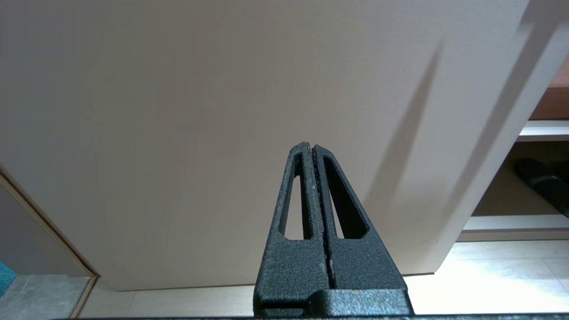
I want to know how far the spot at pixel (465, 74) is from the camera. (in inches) 17.3 inches
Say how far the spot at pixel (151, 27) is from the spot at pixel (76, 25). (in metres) 0.095 metres
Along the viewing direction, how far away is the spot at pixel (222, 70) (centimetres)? 42.1 centimetres
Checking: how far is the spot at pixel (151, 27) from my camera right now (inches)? 15.0 inches
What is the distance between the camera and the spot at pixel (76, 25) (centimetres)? 37.5 centimetres
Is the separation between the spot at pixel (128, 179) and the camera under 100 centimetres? Yes
